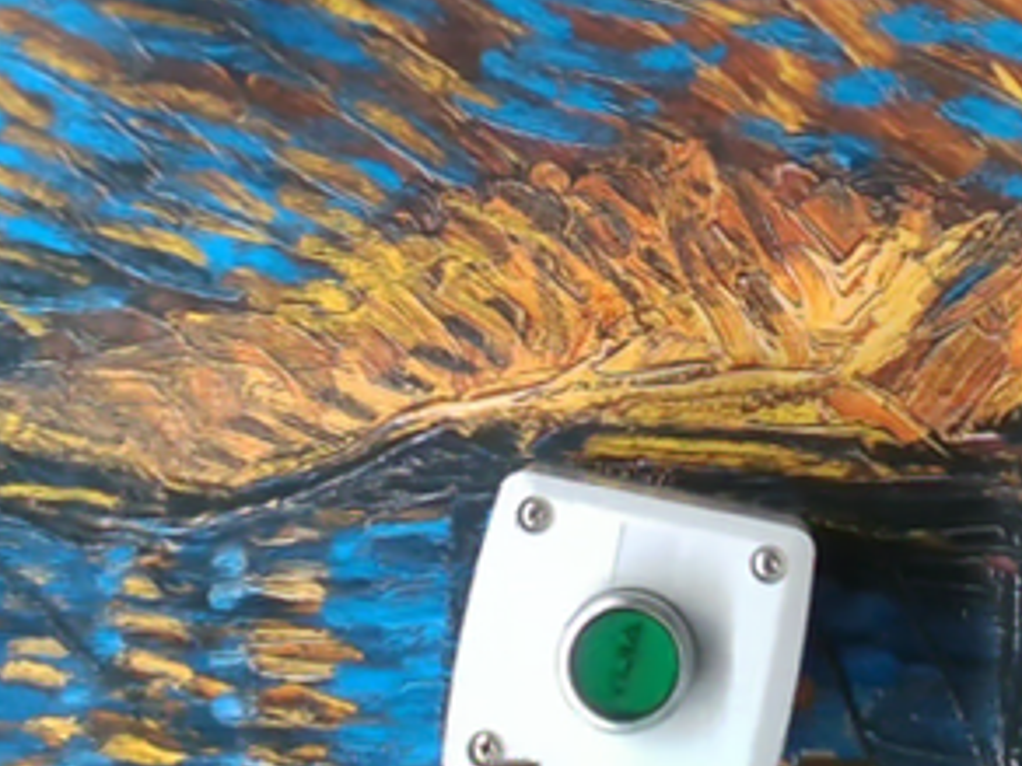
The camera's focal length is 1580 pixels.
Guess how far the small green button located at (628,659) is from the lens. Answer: Somewhere near 332mm.
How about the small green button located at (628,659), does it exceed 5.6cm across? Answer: no
